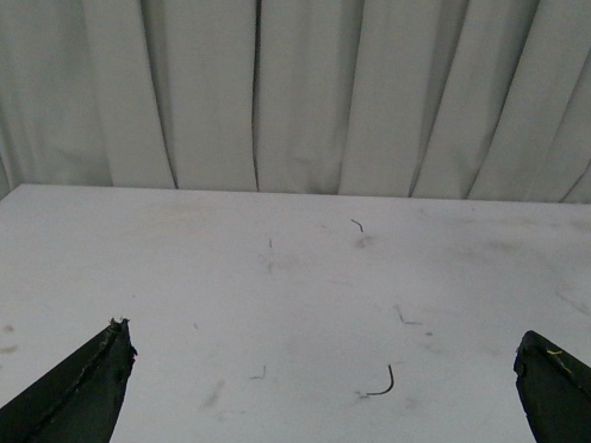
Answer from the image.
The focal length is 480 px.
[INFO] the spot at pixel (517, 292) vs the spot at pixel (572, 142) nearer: the spot at pixel (517, 292)
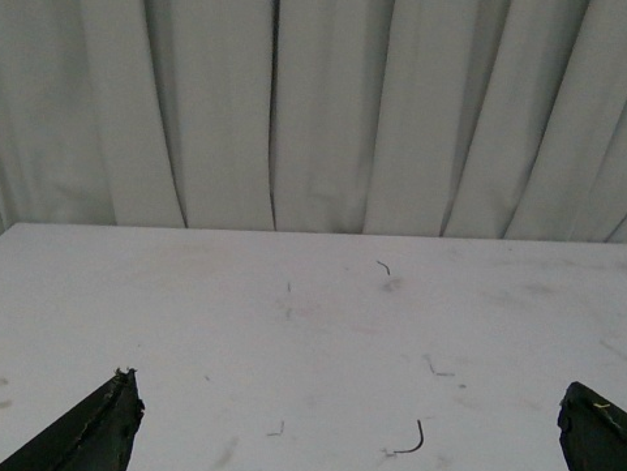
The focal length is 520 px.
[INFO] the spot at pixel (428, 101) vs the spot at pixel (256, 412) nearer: the spot at pixel (256, 412)
